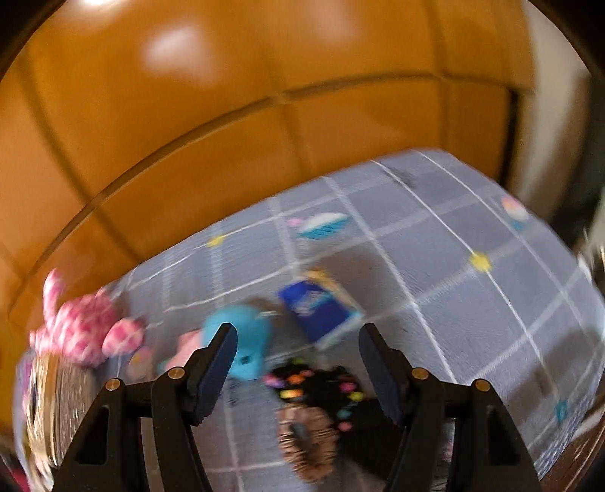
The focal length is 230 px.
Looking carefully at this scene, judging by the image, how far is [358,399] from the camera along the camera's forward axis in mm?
148

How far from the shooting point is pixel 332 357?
203mm

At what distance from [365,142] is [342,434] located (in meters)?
0.465

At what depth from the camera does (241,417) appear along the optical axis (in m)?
0.182

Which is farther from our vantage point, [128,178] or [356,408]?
[128,178]

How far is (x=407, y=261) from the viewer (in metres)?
0.247

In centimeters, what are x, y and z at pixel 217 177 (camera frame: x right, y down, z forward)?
(-13.9, -15.1, 37.0)

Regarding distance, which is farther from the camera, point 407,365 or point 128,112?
point 128,112

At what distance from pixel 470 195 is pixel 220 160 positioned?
1.366ft

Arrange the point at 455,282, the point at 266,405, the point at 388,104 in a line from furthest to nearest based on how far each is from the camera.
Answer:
the point at 388,104
the point at 455,282
the point at 266,405

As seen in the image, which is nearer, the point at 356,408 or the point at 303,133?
the point at 356,408

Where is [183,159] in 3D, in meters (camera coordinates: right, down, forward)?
(-0.188, -0.174, 0.325)

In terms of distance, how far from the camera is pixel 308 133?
0.363m

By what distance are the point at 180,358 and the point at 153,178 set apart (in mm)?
302

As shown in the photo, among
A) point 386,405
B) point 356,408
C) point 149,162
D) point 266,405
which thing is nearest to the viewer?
point 386,405

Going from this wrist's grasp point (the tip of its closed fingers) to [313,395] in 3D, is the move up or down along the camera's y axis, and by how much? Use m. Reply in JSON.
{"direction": "down", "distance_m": 0.066}

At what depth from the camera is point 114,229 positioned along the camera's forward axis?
350 mm

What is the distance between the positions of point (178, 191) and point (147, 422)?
364 millimetres

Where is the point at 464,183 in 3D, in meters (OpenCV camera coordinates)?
(0.286, -0.137, 0.304)

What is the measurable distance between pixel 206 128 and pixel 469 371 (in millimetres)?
461

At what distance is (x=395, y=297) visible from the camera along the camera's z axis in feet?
0.734

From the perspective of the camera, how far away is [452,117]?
0.394 meters

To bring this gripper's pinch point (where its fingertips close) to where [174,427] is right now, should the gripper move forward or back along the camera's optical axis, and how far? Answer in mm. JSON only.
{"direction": "back", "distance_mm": 84}

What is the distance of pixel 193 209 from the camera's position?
393 millimetres

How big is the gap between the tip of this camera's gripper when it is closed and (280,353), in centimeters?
10.4

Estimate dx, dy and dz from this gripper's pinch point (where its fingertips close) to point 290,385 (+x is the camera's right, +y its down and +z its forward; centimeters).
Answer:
(-0.6, 6.3, 4.3)

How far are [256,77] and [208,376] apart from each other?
0.384 metres
